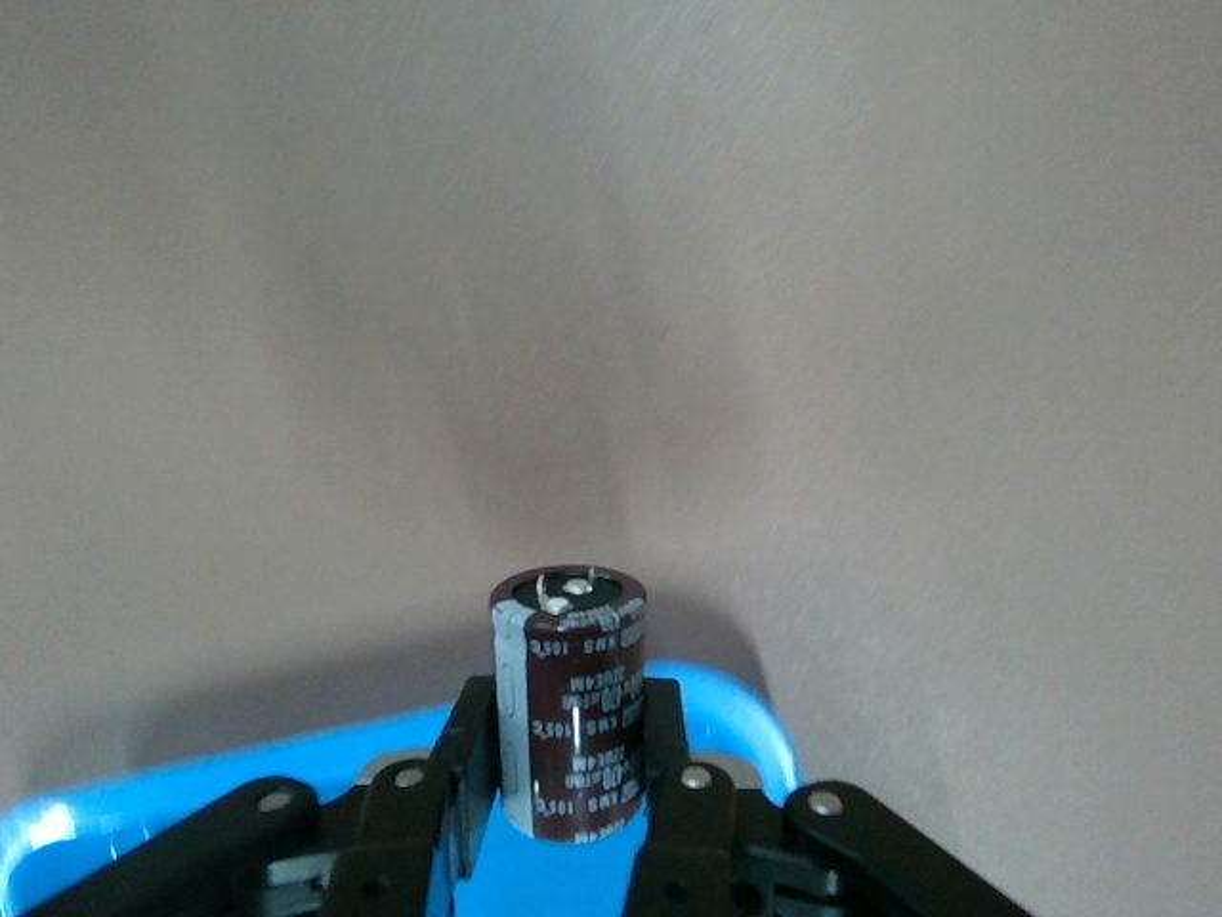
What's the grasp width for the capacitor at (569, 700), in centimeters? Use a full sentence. From the image, the width of the capacitor at (569, 700) is estimated at 2.8 cm.
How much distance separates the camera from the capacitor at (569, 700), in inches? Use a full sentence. Measured from the camera, the capacitor at (569, 700) is 5.3 in away.
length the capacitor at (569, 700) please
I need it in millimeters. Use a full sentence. Measured end to end, the capacitor at (569, 700) is approximately 53 mm.
